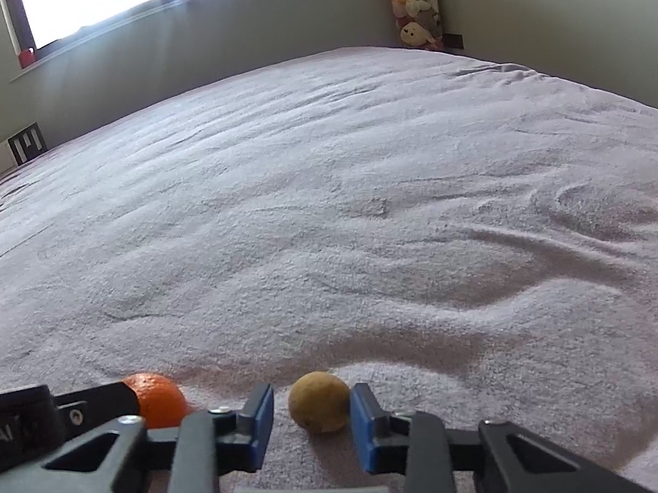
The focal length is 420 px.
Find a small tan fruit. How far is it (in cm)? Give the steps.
Position in the image: (318, 401)
Edges: (318, 371), (318, 435)
Span in pixels = 435 - 371 = 64 px
True span ≈ 2.7 cm
Depth = focal length × true span / span in pixels = 420 × 2.7 / 64 = 17.7 cm
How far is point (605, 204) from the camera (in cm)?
25.5
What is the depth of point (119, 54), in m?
1.664
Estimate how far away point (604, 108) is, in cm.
43.8
